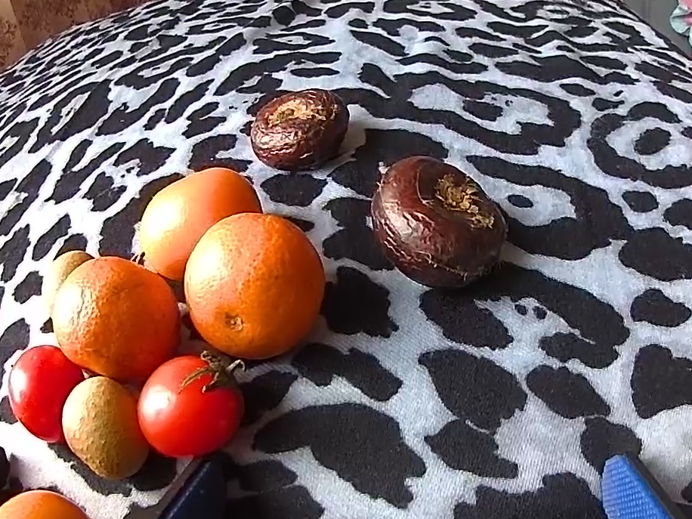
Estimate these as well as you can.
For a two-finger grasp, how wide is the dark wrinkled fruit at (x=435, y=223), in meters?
It measures about 0.042 meters.
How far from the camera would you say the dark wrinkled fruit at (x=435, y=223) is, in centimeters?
Close to 12.4 centimeters.
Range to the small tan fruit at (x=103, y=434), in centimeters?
Depth: 9.7 centimeters.
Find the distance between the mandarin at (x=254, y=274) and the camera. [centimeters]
10.8 centimeters from the camera.
